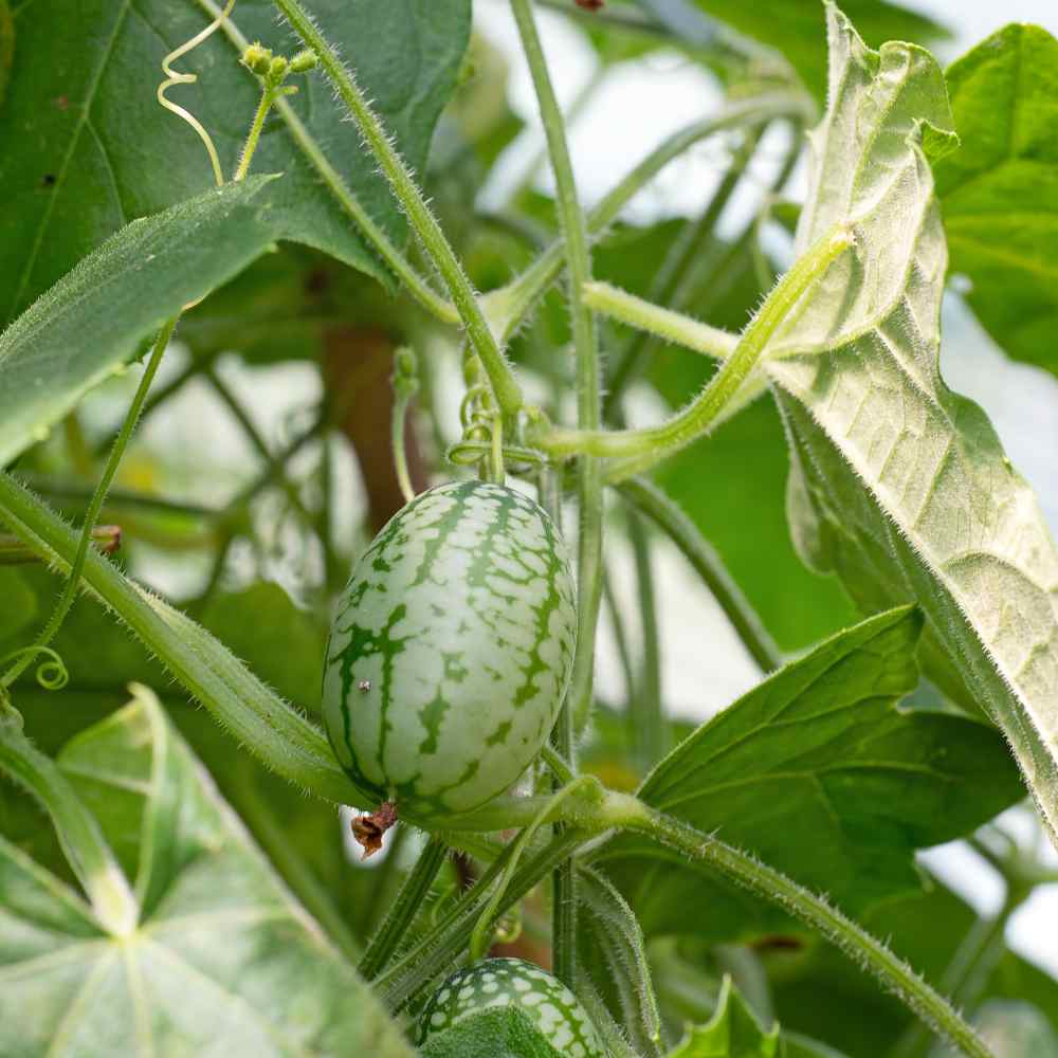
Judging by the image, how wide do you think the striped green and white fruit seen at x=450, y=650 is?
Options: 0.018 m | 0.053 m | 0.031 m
0.018 m

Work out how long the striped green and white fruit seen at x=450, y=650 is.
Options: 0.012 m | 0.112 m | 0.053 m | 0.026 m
0.026 m

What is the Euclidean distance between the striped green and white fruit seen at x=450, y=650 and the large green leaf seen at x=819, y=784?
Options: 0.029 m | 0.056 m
0.056 m

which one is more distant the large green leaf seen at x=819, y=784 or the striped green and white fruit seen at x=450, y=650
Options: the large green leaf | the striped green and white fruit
the large green leaf

